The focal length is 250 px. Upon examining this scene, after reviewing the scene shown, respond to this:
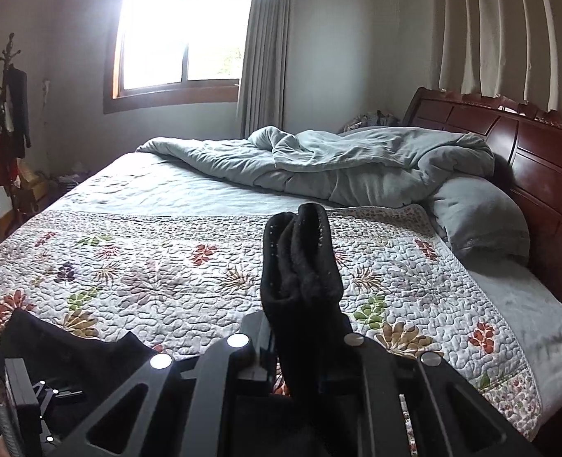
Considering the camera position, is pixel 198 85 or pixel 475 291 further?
pixel 198 85

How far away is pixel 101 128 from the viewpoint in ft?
6.15

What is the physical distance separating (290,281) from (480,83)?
1.42 metres

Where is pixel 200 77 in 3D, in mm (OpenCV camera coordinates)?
(-735, -1337, 1886)

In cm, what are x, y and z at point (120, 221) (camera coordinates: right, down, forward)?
(-55.6, -2.3, 75.3)

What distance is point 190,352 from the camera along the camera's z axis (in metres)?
0.35

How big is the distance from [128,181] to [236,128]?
106.4 centimetres

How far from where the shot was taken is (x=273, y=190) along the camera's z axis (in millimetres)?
1037

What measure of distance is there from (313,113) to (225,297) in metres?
1.85

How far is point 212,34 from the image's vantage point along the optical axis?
169.3 centimetres

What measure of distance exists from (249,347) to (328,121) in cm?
215.4

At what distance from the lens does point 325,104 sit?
6.228ft

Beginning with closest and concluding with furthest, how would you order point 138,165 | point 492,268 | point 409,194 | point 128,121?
point 492,268
point 409,194
point 138,165
point 128,121

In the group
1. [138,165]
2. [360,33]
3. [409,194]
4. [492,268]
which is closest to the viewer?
[492,268]

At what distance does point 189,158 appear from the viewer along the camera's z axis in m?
1.27

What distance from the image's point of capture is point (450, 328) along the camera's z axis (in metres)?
0.38

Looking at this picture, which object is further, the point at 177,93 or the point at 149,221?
the point at 177,93

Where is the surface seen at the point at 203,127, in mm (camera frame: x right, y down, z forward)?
(-673, -859, 1993)

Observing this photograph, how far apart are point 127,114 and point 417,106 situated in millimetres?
2418

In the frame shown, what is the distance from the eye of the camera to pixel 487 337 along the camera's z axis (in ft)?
1.10

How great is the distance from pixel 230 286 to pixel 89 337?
312 mm

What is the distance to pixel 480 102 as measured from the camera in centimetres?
85.4
